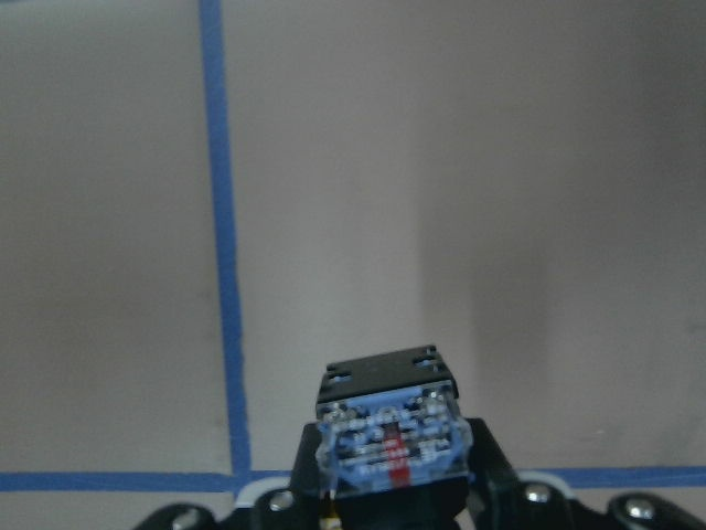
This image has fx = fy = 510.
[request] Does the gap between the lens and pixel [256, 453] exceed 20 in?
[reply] no
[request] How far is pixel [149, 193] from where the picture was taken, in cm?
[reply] 21.8 cm
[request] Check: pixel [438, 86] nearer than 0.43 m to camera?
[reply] yes
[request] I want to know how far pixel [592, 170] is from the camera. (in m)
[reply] 0.204 m
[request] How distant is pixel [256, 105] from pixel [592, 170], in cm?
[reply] 13.8 cm
